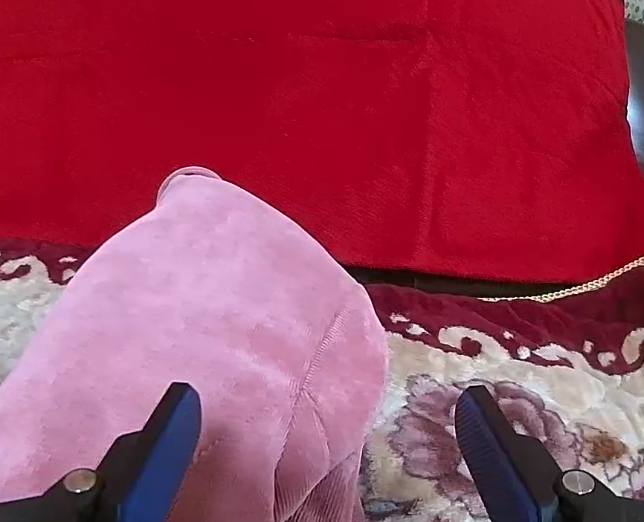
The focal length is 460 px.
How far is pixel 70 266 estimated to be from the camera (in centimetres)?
39.4

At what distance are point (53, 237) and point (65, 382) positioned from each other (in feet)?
1.275

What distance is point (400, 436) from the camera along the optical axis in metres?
0.282

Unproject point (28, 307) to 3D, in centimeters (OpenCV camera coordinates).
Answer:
(-25.4, 3.9, 33.6)

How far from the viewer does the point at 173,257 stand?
269mm

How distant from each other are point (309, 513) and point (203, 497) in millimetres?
61

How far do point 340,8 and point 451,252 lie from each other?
315 mm

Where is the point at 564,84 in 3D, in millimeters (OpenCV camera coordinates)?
(313, -231, 503)

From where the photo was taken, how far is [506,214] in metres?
0.479

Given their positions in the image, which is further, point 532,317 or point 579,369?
point 532,317

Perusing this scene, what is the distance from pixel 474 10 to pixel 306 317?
0.466 metres

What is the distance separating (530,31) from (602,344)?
15.61 inches

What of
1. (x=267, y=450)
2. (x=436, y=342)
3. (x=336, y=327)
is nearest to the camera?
(x=267, y=450)

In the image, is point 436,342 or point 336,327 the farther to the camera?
point 436,342

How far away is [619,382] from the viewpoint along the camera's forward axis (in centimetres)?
36.6

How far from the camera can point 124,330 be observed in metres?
0.198

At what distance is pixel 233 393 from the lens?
189 millimetres

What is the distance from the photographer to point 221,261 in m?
0.277

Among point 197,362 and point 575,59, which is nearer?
point 197,362

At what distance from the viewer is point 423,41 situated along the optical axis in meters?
0.489

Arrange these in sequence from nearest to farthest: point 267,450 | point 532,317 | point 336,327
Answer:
point 267,450
point 336,327
point 532,317

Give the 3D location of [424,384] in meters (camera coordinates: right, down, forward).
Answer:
(0.076, 0.091, 0.325)

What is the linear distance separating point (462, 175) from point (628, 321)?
243 mm
